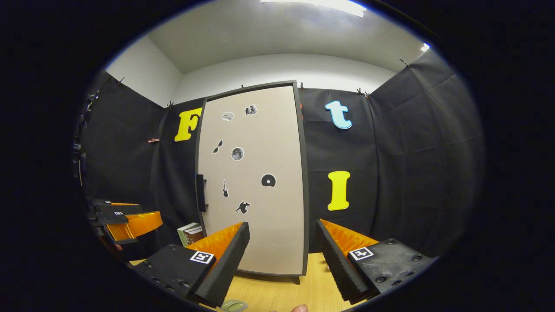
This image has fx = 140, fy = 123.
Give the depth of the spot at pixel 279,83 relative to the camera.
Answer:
roughly 0.438 metres
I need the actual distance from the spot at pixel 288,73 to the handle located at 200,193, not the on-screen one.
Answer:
roughly 1.502 metres
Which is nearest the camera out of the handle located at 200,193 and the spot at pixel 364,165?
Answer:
the handle located at 200,193
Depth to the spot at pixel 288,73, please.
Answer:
roughly 1.236 metres
